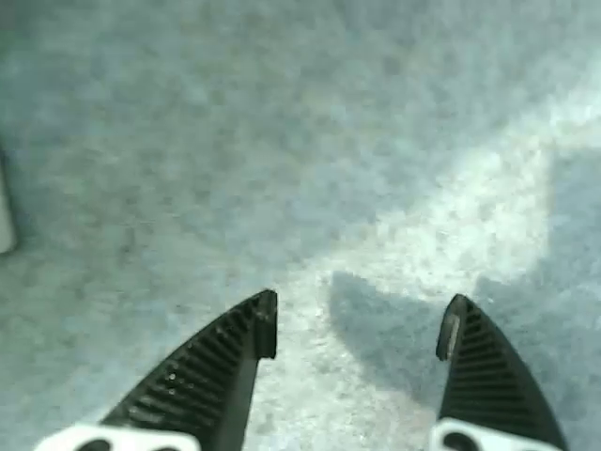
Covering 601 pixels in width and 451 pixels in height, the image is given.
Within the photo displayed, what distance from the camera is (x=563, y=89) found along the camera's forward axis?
0.453ft

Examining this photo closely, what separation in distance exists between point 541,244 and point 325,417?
10.6 cm

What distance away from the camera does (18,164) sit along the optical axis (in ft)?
0.540

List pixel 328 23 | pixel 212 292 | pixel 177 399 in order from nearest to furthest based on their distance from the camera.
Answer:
1. pixel 177 399
2. pixel 328 23
3. pixel 212 292

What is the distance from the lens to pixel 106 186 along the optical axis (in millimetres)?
162

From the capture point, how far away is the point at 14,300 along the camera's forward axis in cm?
17.6

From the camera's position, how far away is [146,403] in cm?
8.1

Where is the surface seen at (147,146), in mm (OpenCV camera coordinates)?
(-61, -30, 157)

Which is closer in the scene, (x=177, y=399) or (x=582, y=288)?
(x=177, y=399)

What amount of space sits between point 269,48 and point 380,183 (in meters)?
0.061

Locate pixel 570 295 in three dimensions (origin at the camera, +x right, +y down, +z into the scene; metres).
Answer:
(0.092, 0.025, 0.151)

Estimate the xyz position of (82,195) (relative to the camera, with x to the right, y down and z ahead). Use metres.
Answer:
(-0.088, -0.012, 0.164)

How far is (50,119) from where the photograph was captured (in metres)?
0.160

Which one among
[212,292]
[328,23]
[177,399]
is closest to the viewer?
[177,399]

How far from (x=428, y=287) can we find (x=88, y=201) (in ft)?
0.436

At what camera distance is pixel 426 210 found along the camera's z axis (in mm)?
150

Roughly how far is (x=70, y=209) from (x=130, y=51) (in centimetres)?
6.5

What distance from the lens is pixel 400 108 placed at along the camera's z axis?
0.145 m

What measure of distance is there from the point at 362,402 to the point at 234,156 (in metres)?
0.108

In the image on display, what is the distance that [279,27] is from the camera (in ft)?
0.477

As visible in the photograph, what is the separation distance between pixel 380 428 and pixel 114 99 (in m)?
0.164

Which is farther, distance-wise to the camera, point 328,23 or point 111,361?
point 111,361

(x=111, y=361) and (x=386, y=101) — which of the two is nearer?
(x=386, y=101)
